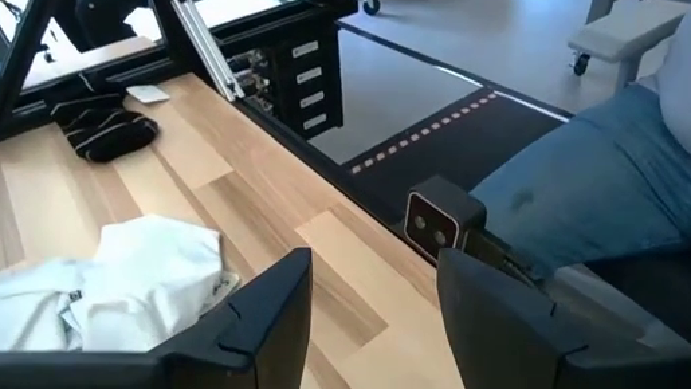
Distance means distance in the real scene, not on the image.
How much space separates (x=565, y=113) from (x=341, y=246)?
1773 millimetres

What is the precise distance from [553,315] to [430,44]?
249.7cm

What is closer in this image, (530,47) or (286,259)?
(286,259)

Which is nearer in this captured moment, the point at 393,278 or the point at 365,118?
the point at 393,278

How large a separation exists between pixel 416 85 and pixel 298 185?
181.2 centimetres

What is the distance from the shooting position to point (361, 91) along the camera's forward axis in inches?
81.52

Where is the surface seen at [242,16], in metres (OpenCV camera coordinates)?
(-0.148, -0.254, 0.615)

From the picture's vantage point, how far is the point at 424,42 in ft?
7.93

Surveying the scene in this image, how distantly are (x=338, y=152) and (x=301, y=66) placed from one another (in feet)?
3.54

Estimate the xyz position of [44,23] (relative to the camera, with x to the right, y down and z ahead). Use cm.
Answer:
(-31.1, -17.7, 43.8)

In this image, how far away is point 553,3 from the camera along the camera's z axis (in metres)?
2.72

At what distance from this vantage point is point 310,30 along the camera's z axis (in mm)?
626

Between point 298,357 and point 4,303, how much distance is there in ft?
0.86

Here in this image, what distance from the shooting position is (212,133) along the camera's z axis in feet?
1.47

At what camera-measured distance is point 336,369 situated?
0.25 metres

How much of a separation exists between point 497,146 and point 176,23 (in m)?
1.38

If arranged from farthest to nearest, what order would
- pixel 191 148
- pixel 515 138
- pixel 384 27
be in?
pixel 384 27 > pixel 515 138 > pixel 191 148

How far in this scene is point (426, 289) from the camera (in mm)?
286

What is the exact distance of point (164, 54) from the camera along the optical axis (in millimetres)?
565

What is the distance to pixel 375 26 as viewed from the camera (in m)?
2.64

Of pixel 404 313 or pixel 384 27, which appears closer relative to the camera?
pixel 404 313

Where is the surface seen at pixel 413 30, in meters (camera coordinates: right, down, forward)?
(0.401, -0.968, 2.559)

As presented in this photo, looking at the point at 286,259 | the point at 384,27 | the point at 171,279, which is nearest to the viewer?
the point at 286,259
